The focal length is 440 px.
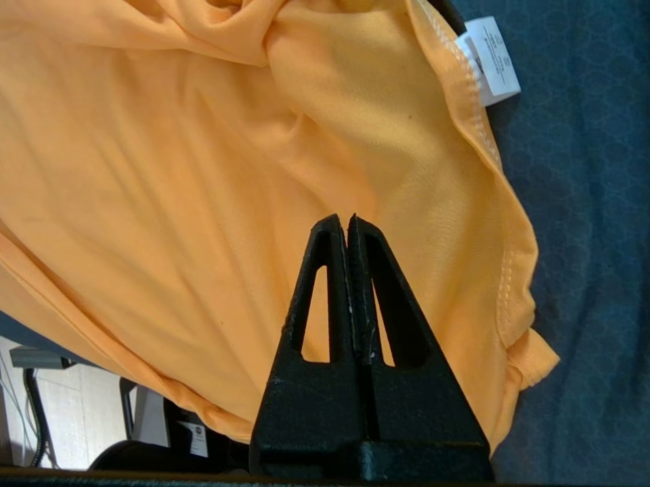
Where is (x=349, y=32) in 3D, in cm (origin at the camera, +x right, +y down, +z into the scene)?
(0.9, -7.6, 15.9)

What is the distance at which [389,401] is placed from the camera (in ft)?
0.252

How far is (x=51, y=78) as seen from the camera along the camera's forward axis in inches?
9.32

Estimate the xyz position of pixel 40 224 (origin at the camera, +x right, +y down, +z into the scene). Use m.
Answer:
(-0.180, -0.012, 0.268)

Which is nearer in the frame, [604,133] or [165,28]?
[604,133]

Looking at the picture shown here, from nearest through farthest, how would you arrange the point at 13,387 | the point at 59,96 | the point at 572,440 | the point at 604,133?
the point at 604,133 < the point at 572,440 < the point at 59,96 < the point at 13,387

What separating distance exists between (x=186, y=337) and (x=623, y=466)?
214 mm

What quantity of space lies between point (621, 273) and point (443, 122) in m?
0.085

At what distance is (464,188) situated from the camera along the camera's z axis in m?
0.161

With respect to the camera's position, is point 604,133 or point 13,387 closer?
point 604,133

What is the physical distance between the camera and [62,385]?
1.188 m

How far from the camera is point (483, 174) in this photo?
6.28 inches

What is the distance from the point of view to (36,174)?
257mm

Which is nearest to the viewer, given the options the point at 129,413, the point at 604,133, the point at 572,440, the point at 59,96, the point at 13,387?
the point at 604,133

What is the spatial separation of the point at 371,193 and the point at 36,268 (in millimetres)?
238

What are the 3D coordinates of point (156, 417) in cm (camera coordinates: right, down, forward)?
(-29.5, 30.3, 74.7)

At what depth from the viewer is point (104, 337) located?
277 mm

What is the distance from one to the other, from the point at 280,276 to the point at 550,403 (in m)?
0.129

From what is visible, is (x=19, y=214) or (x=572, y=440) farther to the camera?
(x=19, y=214)

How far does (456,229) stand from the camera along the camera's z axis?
0.545 feet

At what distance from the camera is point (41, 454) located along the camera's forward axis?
4.108 feet

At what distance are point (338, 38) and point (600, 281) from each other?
0.431ft

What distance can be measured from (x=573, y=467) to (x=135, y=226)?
241 millimetres
